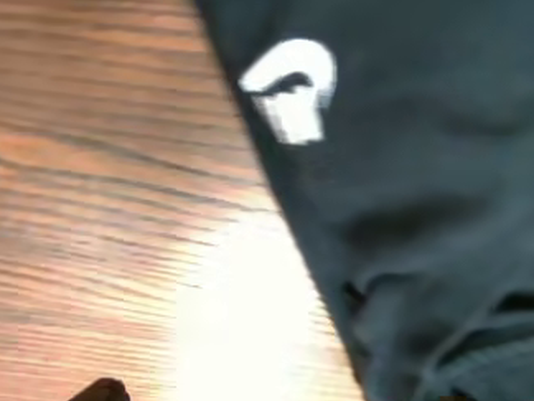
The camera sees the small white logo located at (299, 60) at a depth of sixteen centimetres.
